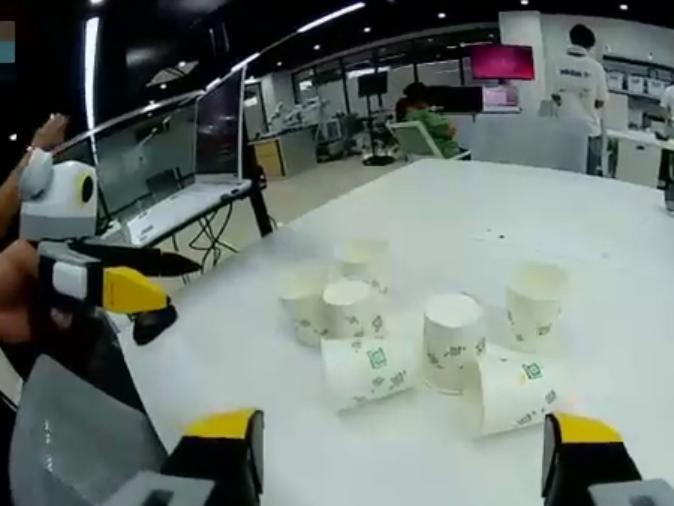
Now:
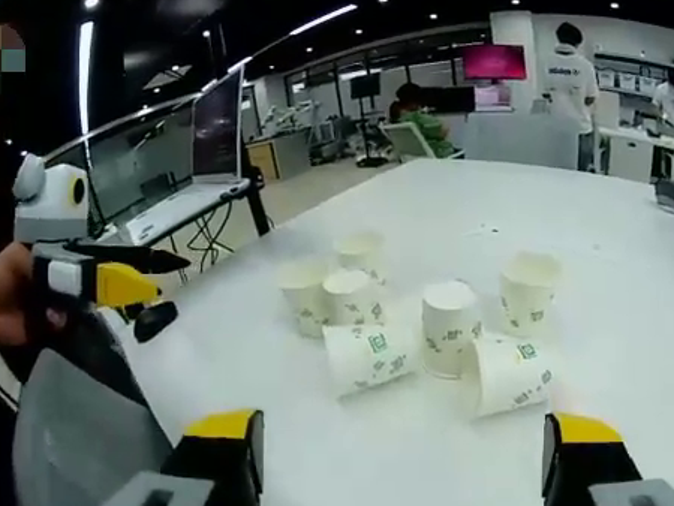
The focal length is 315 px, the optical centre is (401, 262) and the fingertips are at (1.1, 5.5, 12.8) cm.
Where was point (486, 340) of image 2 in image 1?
[489, 358]
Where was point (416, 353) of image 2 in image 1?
[417, 369]
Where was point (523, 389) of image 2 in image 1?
[527, 411]
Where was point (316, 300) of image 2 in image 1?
[316, 311]
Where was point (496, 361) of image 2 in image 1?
[500, 381]
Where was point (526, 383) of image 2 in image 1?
[530, 404]
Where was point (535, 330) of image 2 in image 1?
[541, 343]
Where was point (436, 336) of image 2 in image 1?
[438, 351]
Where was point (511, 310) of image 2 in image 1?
[517, 324]
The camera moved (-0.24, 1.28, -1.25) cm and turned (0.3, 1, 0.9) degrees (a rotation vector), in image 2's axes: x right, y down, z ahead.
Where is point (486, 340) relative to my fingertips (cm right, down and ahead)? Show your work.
In image 1: (489, 358)
Lens distortion: too large to triangulate
Depth by eye ≈ 26.1 cm
Right of the camera ≈ 7.4 cm
Down from the camera ≈ 6.8 cm
Offset = (right, down, depth) - fingertips = (7.4, 6.8, 26.1) - (1.1, 5.5, 12.8) = (6.3, 1.3, 13.3) cm
Between the fingers? no
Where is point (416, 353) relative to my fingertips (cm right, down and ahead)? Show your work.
In image 1: (417, 369)
Lens distortion: small
Without the rotation = (417, 369) rotated by (-0.3, -1, -0.9) degrees = (413, 371)
Parallax in y = 371 - 353 = 18 px
Pixels from centre = 371 - 262 = 109 px
Depth = (focal length · move down - pixels from centre · move ahead) / parallax = (315 · 1.28 - 109 · (-1.25)) / 18 = (403.2 - (-136.25)) / 18 = 539.45 / 18 = 30.0 cm
Right of the camera ≈ 1.5 cm
Down from the camera ≈ 9.0 cm
Offset = (right, down, depth) - fingertips = (1.5, 9.0, 30.0) - (1.1, 5.5, 12.8) = (0.4, 3.5, 17.2) cm
Between the fingers? no
